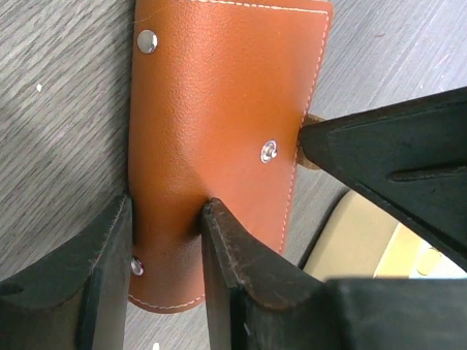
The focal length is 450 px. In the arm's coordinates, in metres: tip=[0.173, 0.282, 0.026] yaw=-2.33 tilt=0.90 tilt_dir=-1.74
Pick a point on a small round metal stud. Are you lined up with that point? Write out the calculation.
Small round metal stud: at (147, 41)
Going straight down, the gripper lands at: (164, 207)
Gap right in the picture ≈ -0.006 m
Gap up in the picture ≈ 0.055 m
Picture right, in the arm's axes = (cos(yaw), sin(yaw)) = (cos(-2.33), sin(-2.33)) = (-0.688, -0.725)
Picture up, in the arm's axes = (-sin(yaw), cos(yaw)) = (0.725, -0.688)
Move = gap right × picture right + gap up × picture up = -0.006 × (-0.688, -0.725) + 0.055 × (0.725, -0.688) = (0.044, -0.033) m
Target = tip + move = (0.173, 0.282) + (0.044, -0.033) = (0.217, 0.249) m
Length of the move = √(0.044² + (-0.033)²) = 0.055 m
Lined up (within 0.02 m)? 0.055 ≥ 0.02, so no
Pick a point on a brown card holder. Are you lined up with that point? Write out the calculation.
Brown card holder: at (228, 44)
Going straight down, the gripper lands at: (164, 207)
Gap right in the picture ≈ 0.011 m
Gap up in the picture ≈ 0.054 m
Picture right, in the arm's axes = (cos(yaw), sin(yaw)) = (cos(-2.33), sin(-2.33)) = (-0.688, -0.725)
Picture up, in the arm's axes = (-sin(yaw), cos(yaw)) = (0.725, -0.688)
Move = gap right × picture right + gap up × picture up = 0.011 × (-0.688, -0.725) + 0.054 × (0.725, -0.688) = (0.032, -0.045) m
Target = tip + move = (0.173, 0.282) + (0.032, -0.045) = (0.205, 0.237) m
Length of the move = √(0.032² + (-0.045)²) = 0.055 m
Lined up (within 0.02 m)? 0.055 ≥ 0.02, so no
